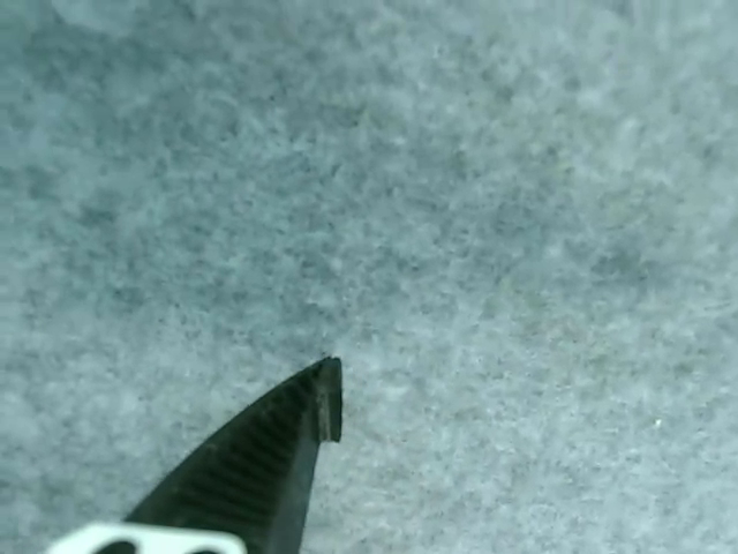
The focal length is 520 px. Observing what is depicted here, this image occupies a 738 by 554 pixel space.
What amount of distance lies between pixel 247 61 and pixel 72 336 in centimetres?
7.8

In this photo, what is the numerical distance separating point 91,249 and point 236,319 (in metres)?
0.036

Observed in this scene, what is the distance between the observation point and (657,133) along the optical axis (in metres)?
0.116

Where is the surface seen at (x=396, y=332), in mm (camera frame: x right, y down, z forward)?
(3, 14, 129)

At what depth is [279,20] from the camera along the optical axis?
0.357 feet

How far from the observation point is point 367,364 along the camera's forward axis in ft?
0.429

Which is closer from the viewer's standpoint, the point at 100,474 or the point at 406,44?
the point at 406,44

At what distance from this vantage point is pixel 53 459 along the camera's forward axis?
0.135 metres

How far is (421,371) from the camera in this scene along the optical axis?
5.19 inches

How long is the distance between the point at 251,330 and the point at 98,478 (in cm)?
5.9

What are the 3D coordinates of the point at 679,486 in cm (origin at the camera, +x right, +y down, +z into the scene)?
(8.2, 5.8, 14.4)

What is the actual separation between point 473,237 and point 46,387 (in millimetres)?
112

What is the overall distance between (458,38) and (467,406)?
0.288 feet

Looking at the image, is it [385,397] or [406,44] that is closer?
[406,44]

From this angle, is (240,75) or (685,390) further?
(685,390)

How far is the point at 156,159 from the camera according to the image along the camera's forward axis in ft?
0.382

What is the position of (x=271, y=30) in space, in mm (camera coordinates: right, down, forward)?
(-23, -52, 109)

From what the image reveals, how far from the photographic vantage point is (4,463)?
0.135m

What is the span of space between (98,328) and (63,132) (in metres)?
0.046

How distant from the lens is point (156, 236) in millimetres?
121

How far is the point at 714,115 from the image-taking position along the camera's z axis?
4.57 inches
